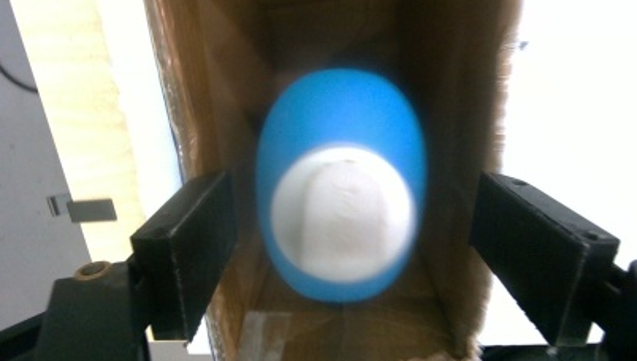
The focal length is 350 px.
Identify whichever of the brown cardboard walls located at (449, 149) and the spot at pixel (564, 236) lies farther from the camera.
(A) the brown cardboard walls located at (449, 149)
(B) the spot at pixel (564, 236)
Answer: (A)
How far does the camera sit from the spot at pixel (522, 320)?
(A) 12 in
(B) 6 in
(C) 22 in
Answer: (A)
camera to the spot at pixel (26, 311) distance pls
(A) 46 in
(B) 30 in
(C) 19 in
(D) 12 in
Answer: (A)
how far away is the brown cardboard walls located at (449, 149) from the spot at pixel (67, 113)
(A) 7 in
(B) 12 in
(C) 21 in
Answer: (B)
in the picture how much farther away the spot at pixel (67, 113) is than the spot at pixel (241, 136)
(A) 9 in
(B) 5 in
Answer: (B)
